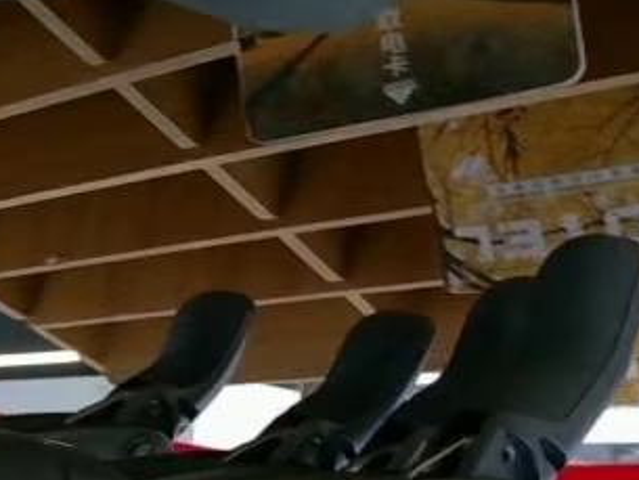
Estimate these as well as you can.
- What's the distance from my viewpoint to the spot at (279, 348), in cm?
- Around 23.3 cm.
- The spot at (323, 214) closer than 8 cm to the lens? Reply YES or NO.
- NO
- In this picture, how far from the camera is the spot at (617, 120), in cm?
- 15.7 cm or so.
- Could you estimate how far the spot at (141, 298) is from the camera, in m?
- I'd say 0.231 m.
